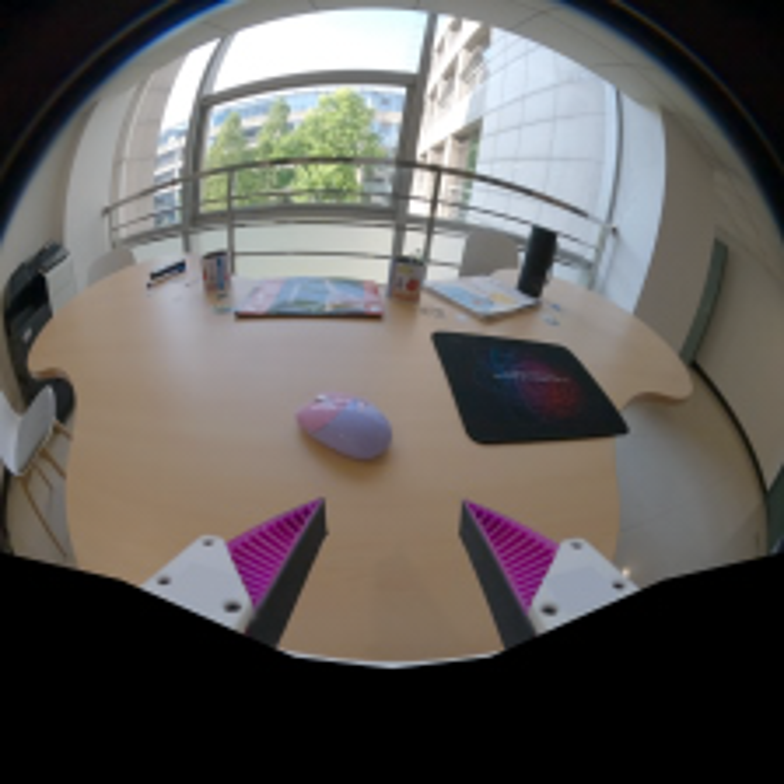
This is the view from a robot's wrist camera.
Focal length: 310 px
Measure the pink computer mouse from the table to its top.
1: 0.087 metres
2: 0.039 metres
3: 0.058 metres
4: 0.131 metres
2
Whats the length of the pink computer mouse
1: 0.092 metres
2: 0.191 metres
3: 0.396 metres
1
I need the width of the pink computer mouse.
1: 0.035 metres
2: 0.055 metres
2
